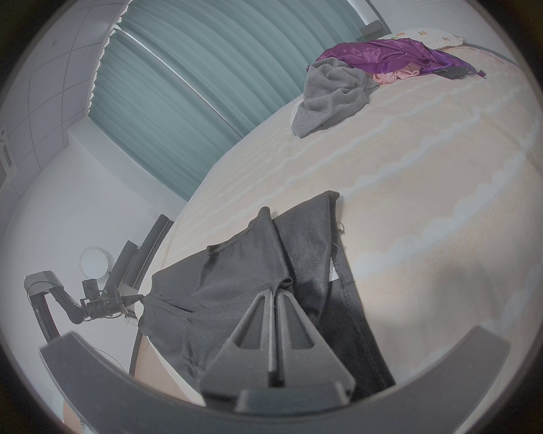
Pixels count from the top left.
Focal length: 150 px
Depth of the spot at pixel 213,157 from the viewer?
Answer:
I'd say 173.0cm.
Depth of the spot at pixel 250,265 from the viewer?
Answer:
I'd say 15.4cm.
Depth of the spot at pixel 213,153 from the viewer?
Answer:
I'd say 168.3cm.
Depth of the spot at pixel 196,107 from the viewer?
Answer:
I'd say 125.3cm.
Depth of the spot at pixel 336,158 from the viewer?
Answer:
I'd say 17.9cm.
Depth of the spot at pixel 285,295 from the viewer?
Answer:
I'd say 8.7cm.
